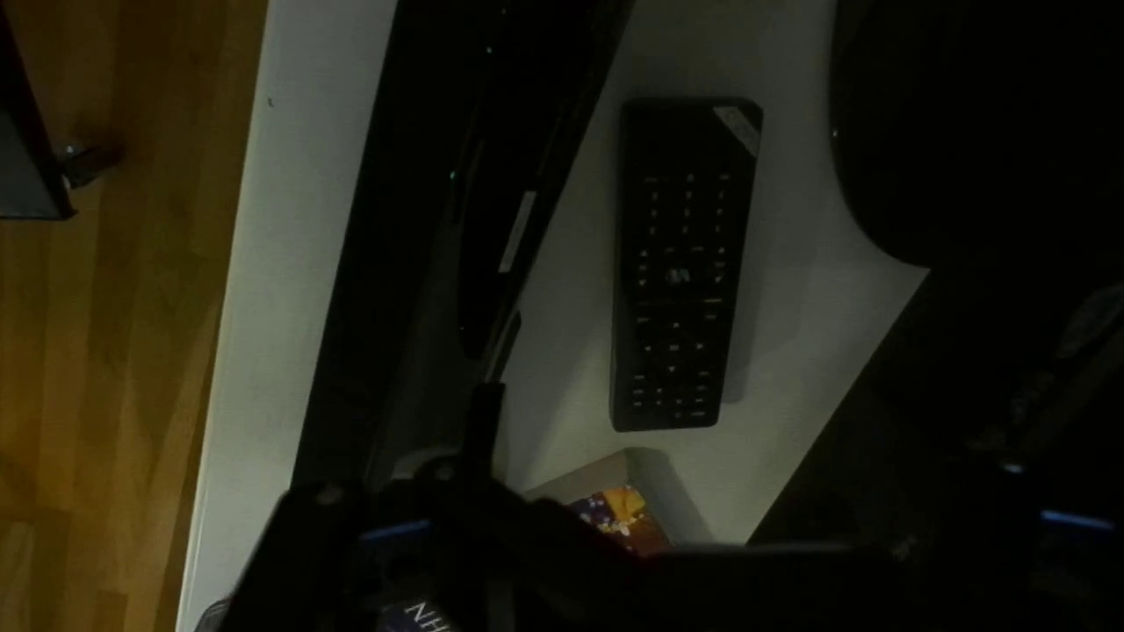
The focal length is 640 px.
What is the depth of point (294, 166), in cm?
26.0
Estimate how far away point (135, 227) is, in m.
0.891
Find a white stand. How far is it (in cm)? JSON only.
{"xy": [290, 131], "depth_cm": 25.3}
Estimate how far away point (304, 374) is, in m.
0.312
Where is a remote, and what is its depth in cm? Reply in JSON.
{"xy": [680, 263], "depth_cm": 27.9}
